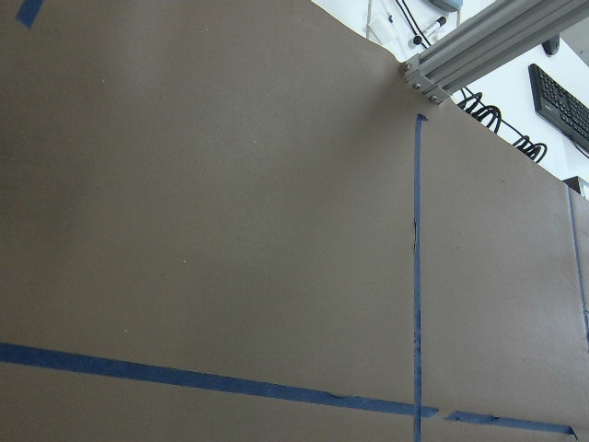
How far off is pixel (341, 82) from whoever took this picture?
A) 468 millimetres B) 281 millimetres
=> A) 468 millimetres
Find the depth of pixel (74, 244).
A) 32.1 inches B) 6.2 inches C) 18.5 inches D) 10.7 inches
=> D) 10.7 inches
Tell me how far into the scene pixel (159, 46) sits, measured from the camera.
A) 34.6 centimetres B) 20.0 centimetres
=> A) 34.6 centimetres
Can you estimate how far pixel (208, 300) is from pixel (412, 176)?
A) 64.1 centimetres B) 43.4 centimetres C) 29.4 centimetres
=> C) 29.4 centimetres
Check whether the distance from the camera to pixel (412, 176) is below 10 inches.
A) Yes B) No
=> B) No
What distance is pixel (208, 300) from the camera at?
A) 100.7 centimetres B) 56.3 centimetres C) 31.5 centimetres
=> C) 31.5 centimetres
